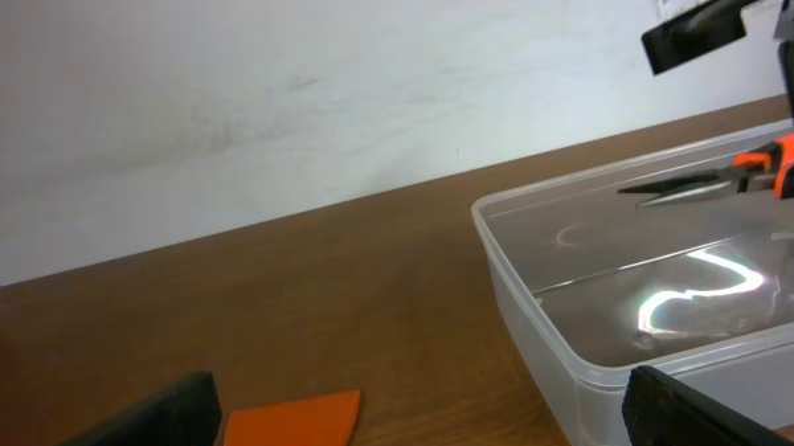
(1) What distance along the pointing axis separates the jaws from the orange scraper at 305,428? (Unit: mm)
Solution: ~134 mm
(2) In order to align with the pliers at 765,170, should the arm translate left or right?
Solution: right
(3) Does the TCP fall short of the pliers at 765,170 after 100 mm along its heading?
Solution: yes
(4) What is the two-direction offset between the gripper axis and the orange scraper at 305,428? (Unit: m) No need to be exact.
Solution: left: 0.08 m; down: 0.17 m
